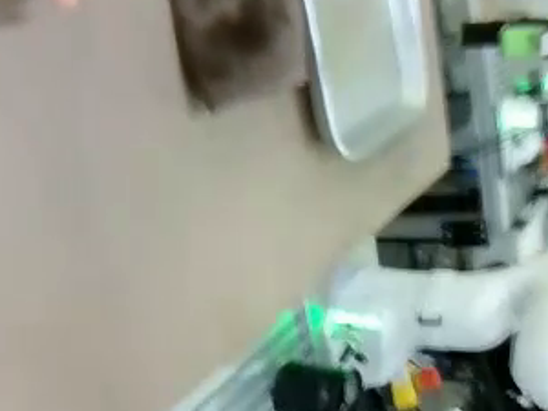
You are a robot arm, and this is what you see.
**Could you figure out which of the spot at pixel (366,123) and the spot at pixel (216,322) is farther away?**
spot at pixel (366,123)

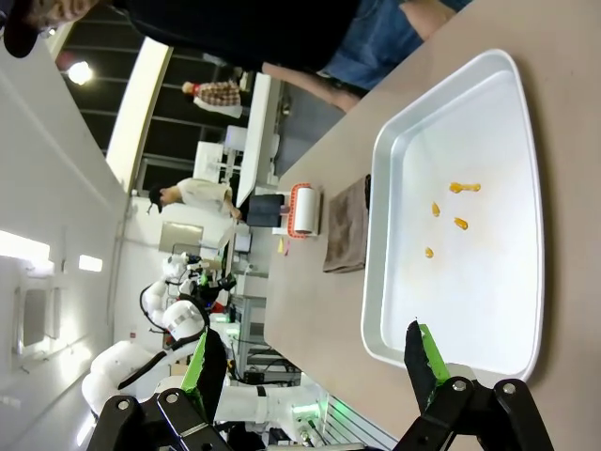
**Could you figure out which of the spot at pixel (76,215) and the spot at pixel (36,119) is farther away?**
spot at pixel (76,215)

